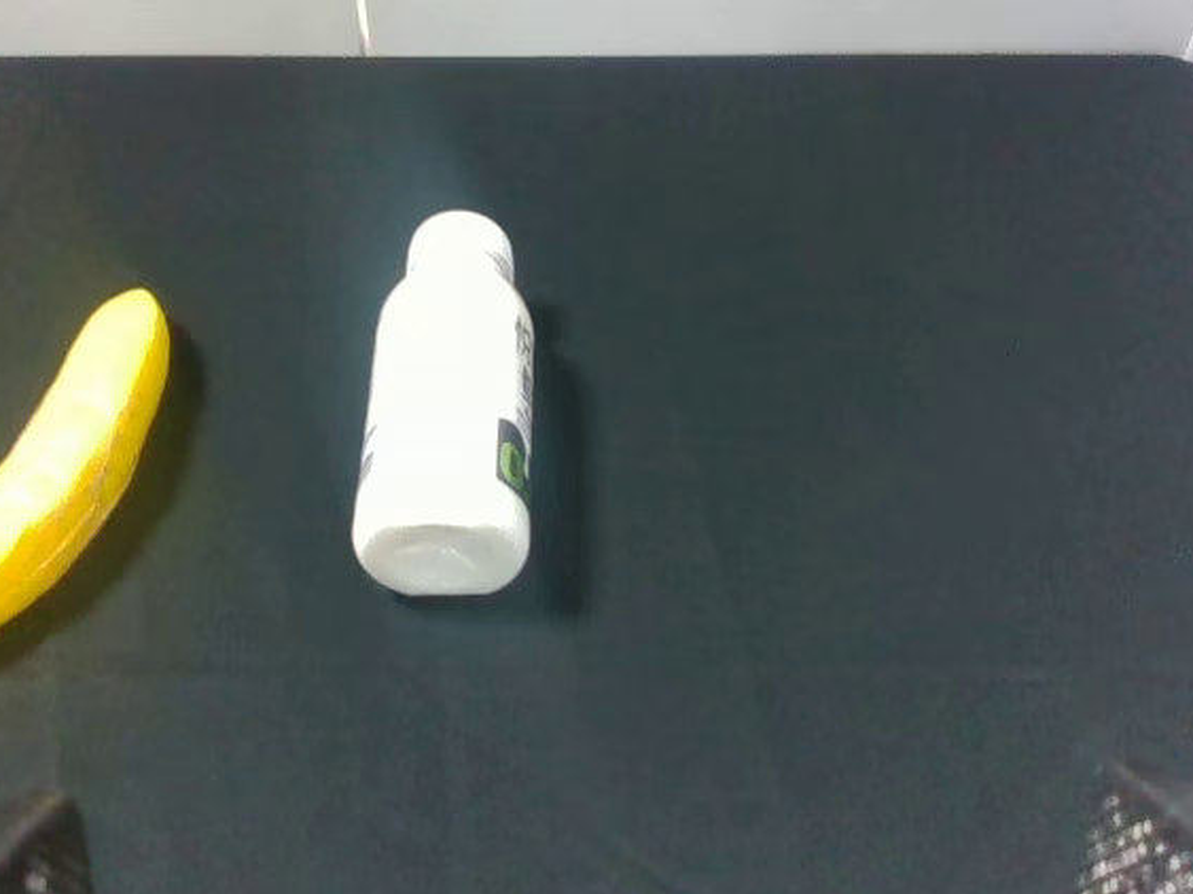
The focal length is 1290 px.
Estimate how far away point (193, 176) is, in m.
0.600
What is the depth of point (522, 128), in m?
0.630
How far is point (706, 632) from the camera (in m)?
0.440
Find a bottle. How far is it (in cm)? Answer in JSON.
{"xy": [448, 439], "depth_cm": 42.1}
